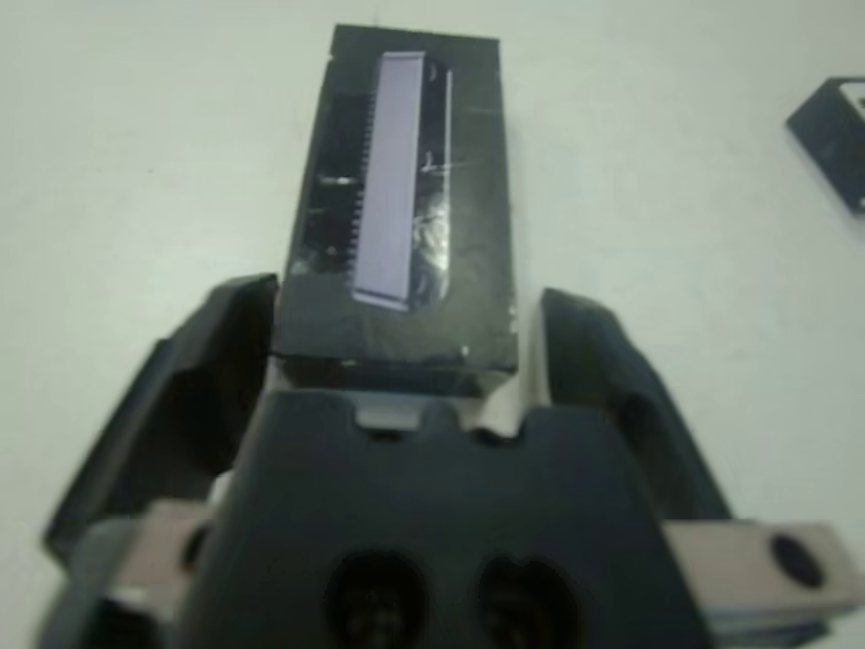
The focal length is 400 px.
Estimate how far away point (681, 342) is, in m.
0.116
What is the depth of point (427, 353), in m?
0.085
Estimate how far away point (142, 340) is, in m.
0.107
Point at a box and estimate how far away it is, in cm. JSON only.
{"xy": [398, 300], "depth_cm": 8.9}
